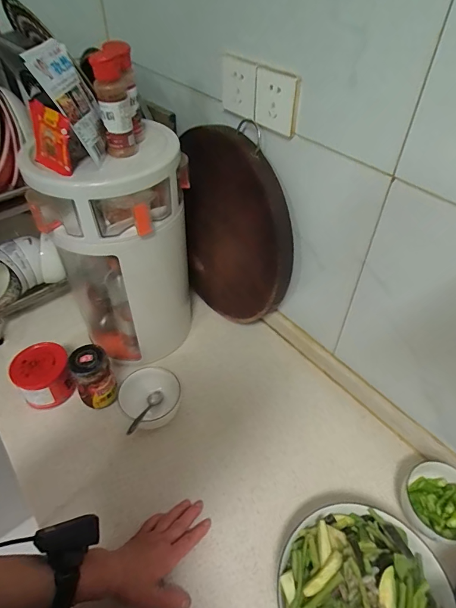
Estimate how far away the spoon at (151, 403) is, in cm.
66.4
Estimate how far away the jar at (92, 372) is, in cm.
67.7
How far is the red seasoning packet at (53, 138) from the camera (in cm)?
49.0
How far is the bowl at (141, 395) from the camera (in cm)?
70.2
